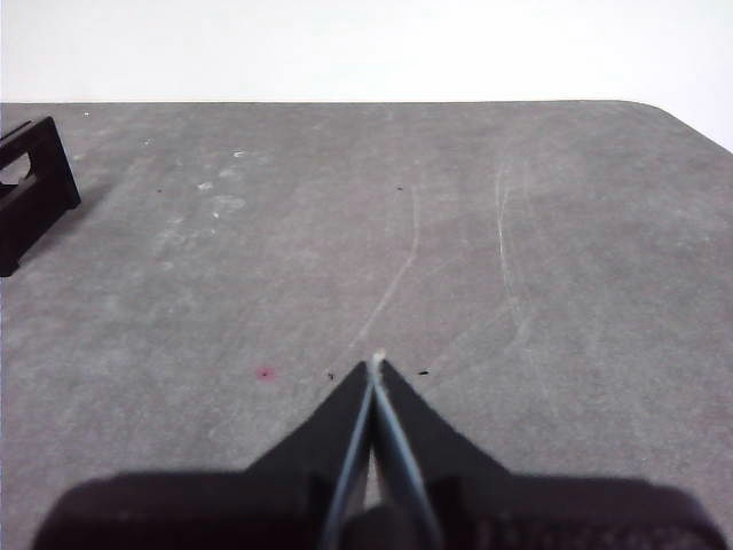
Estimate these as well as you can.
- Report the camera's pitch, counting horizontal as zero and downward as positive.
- 35°
